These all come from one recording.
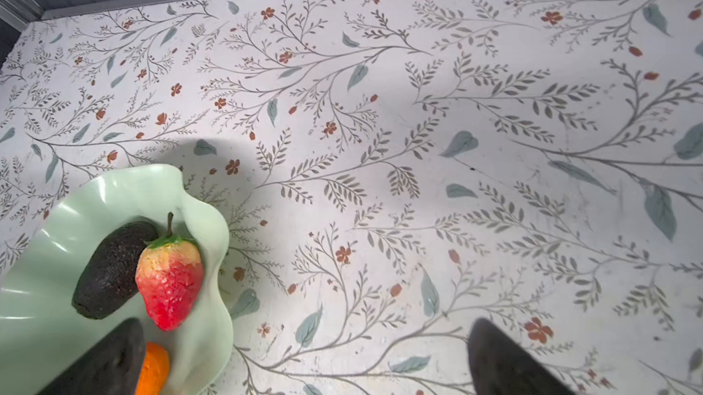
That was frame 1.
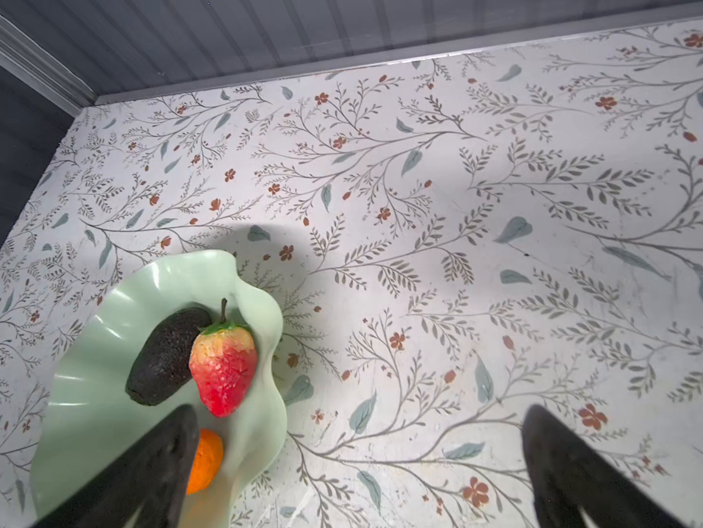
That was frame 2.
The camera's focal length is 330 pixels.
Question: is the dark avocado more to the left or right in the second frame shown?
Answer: left

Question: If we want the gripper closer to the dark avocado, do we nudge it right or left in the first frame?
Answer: left

